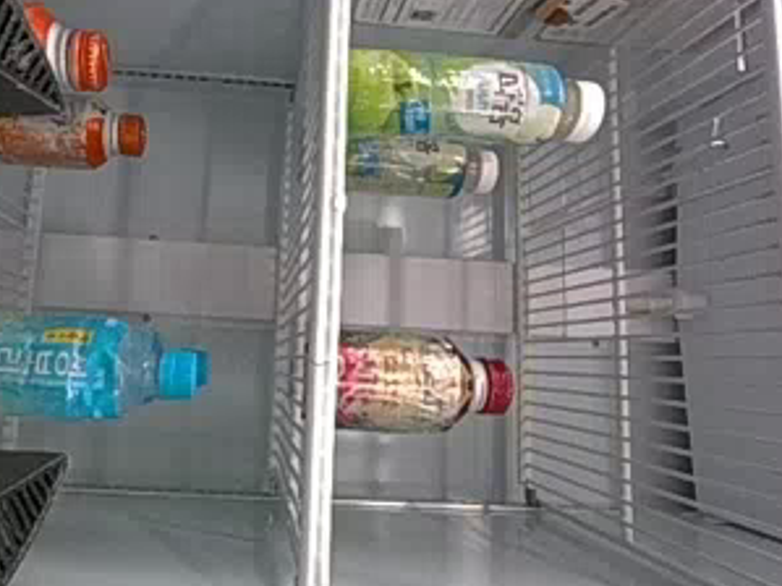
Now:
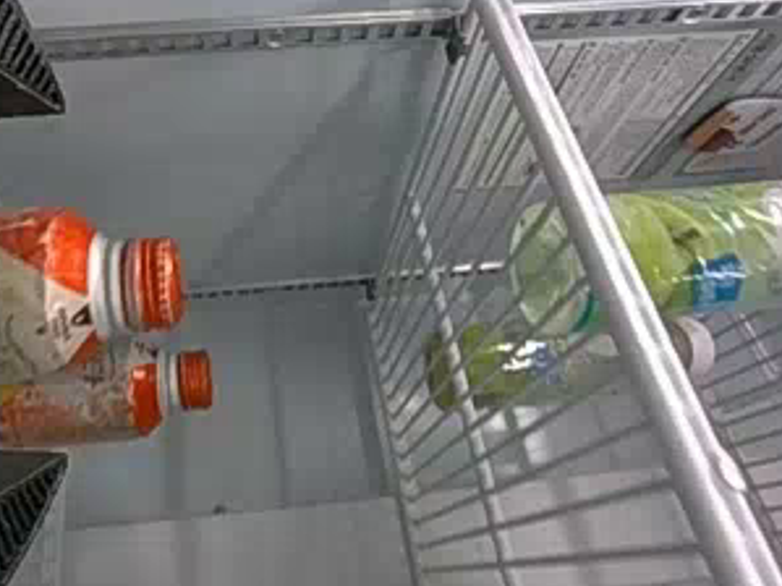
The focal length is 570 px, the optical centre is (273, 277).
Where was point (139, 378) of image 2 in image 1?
[92, 128]
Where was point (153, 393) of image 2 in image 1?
[99, 139]
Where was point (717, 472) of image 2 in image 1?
[331, 202]
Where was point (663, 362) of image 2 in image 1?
[331, 149]
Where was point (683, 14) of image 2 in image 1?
out of view
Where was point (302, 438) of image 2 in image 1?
[221, 198]
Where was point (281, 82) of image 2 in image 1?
out of view
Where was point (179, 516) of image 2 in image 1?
[123, 235]
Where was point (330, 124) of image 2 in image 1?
out of view
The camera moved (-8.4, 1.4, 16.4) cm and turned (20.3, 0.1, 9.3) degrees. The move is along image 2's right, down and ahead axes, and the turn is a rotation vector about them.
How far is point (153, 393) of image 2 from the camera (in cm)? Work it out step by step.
Same point in image 1: (99, 139)
Lens distortion: small
Without the rotation = (99, 139) rotated by (-20.3, -0.1, -9.3) degrees = (97, 373)
Parallax in x = 97 − 153 = -56 px
Pixels from centre = 97 − 273 = -176 px
Depth = (focal length × move right − pixels from centre × move ahead) ÷ parallax = (570 × (-8.4) − (-176) × 16.4) ÷ (-56) = (-4788 − (-2886.4)) ÷ (-56) = -1901.6 ÷ (-56) = 34.0 cm
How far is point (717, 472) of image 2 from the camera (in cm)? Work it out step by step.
Same point in image 1: (331, 202)
Lens distortion: small
Without the rotation = (331, 202) rotated by (-20.3, -0.1, -9.3) degrees = (334, 397)
Parallax in x = 334 − 717 = -383 px
Pixels from centre = 334 − 273 = 61 px
Depth = (focal length × move right − pixels from centre × move ahead) ÷ parallax = (570 × (-8.4) − 61 × 16.4) ÷ (-383) = (-4788 − 1000.4) ÷ (-383) = -5788.4 ÷ (-383) = 15.1 cm
